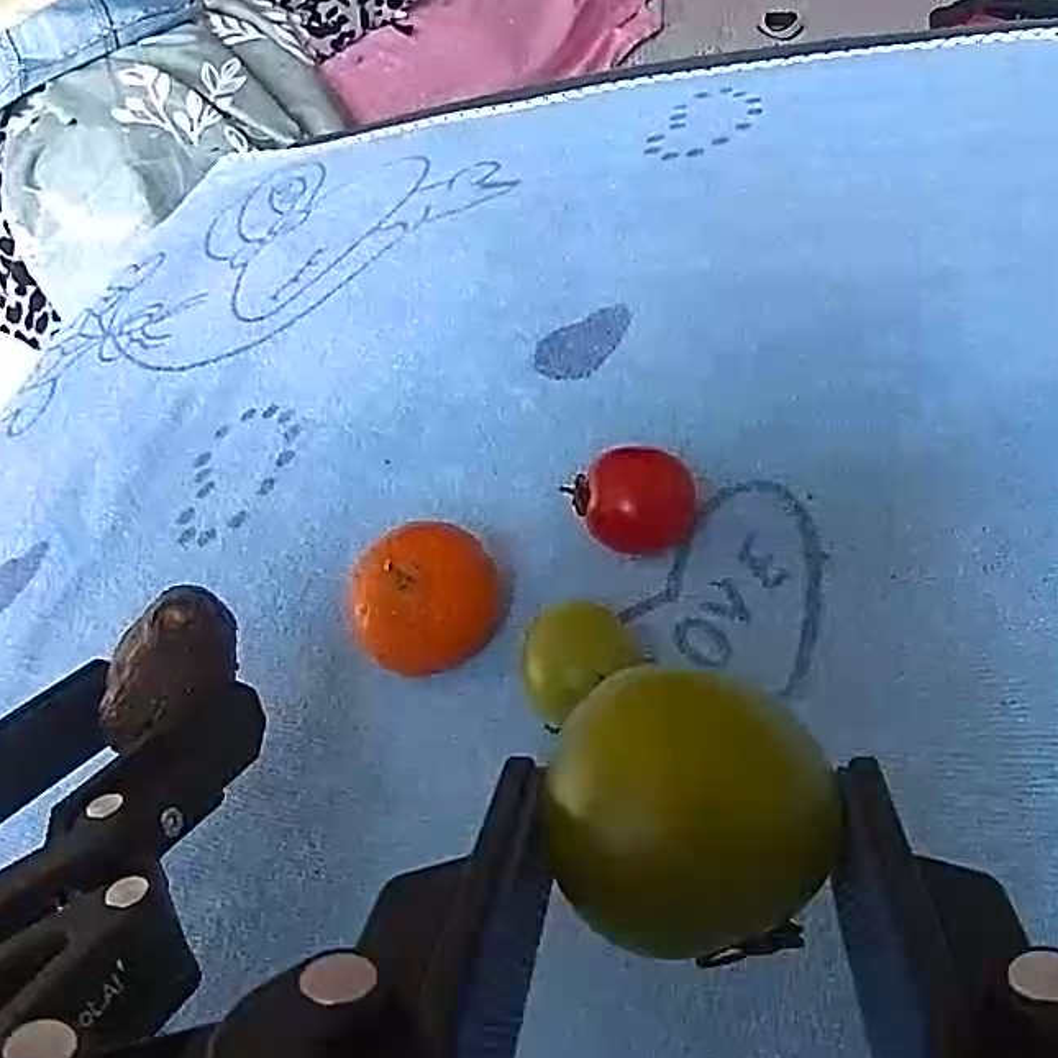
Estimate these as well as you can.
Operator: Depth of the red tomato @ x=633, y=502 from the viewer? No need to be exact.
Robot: It's 25 centimeters away.
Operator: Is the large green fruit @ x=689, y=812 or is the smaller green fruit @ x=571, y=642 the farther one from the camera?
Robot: The smaller green fruit, it's more distant.
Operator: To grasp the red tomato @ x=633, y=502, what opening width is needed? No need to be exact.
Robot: The red tomato @ x=633, y=502: about 3 centimeters.
